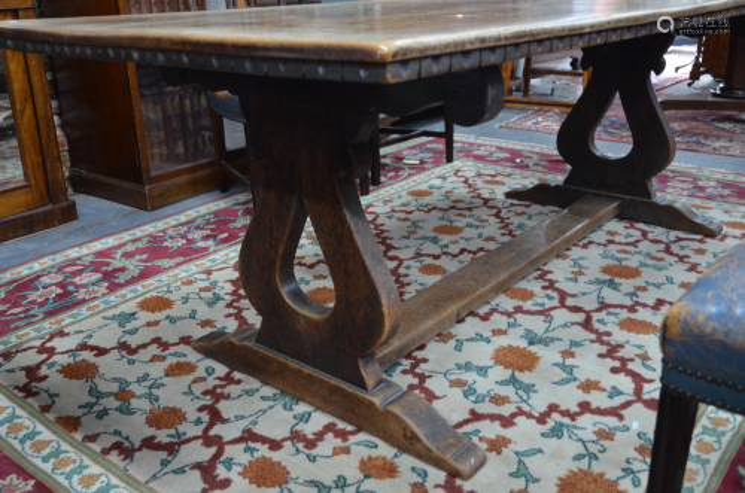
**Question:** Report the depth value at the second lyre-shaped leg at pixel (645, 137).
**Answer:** approx. 312 cm

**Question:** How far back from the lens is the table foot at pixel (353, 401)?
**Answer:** approx. 215 cm

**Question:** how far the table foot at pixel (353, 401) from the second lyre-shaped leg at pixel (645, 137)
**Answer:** approx. 148 cm

